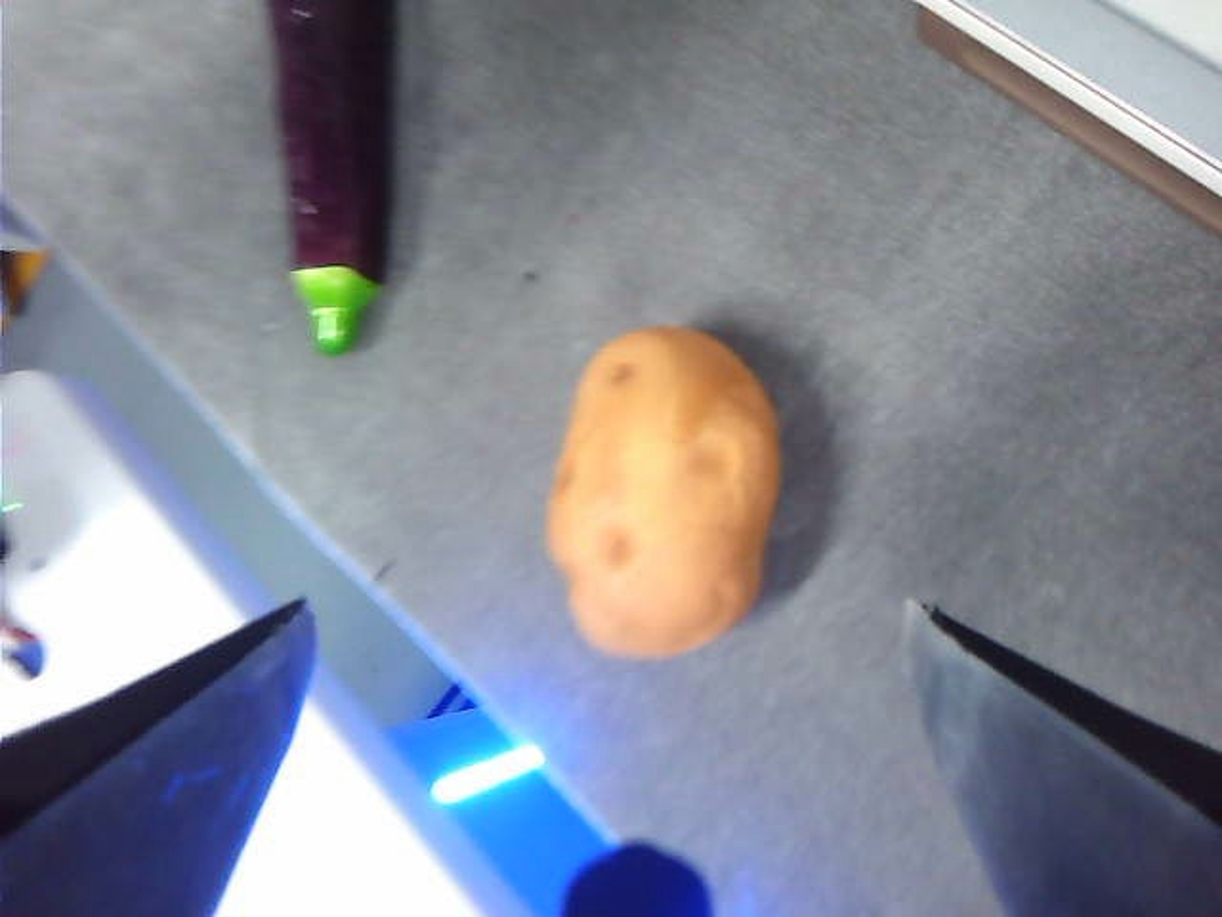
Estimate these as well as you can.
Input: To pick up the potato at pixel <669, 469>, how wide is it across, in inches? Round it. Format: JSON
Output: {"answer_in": 2}
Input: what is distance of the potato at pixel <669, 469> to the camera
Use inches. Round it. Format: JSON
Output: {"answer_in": 9}
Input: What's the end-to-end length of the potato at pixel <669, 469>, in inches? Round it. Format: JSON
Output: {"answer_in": 4}
